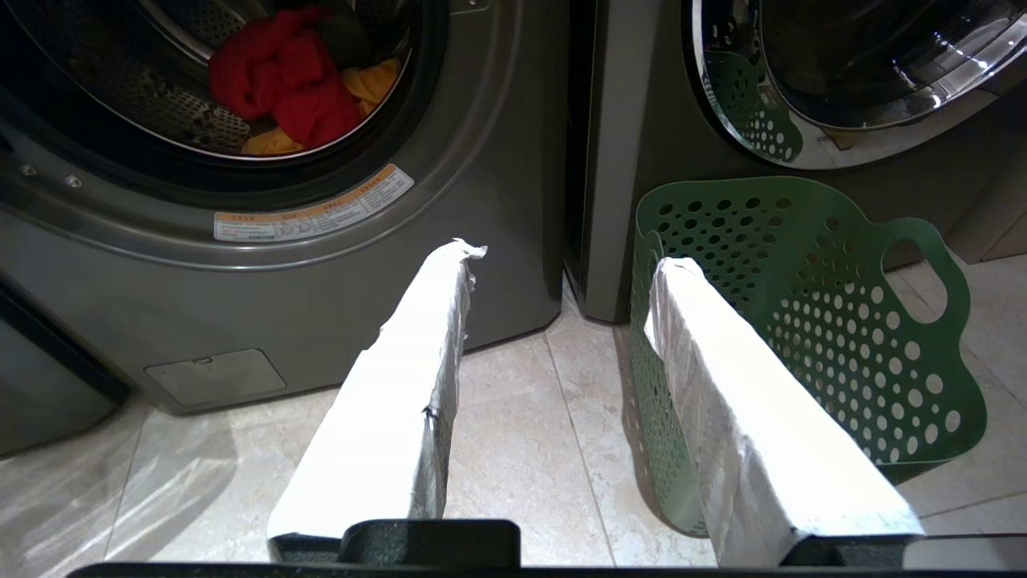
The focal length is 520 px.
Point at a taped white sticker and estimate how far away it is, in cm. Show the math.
Location: (244, 227)
Opposite edges: (216, 238), (413, 182)
Span in pixels = sqrt((413 - 216)^2 + (238 - 182)^2) = 205 px
Real span ≈ 23.6 cm
Distance = focal length * real span / span in pixels = 520 * 23.6 / 205 = 59.9 cm
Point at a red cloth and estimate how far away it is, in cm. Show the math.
Location: (276, 79)
Opposite edges: (222, 105), (334, 66)
Span in pixels = sqrt((334 - 222)^2 + (105 - 66)^2) = 119 px
Real span ≈ 15.1 cm
Distance = focal length * real span / span in pixels = 520 * 15.1 / 119 = 66.0 cm
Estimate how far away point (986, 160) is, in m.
0.754
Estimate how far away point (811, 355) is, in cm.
69.6
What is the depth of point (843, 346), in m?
0.631
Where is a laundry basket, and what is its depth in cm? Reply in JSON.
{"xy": [786, 246], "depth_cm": 71.7}
